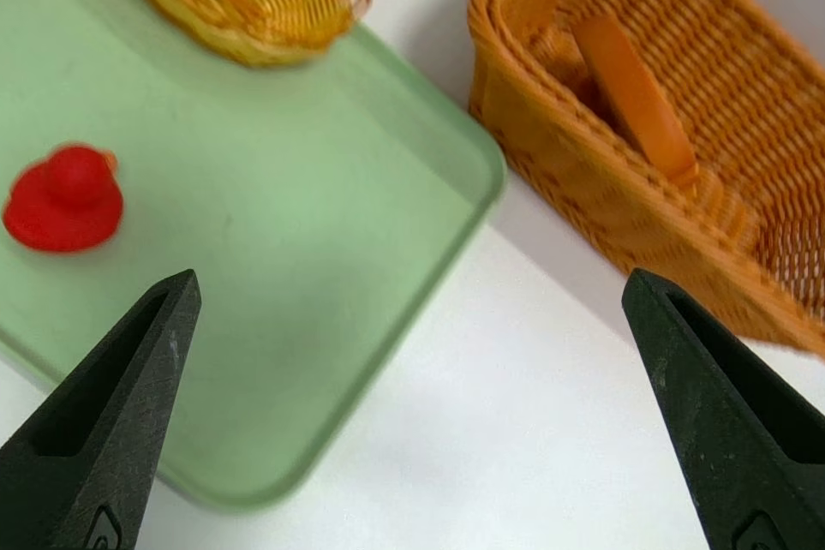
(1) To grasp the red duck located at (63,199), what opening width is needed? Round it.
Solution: approximately 0.05 m
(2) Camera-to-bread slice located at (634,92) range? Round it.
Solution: approximately 0.27 m
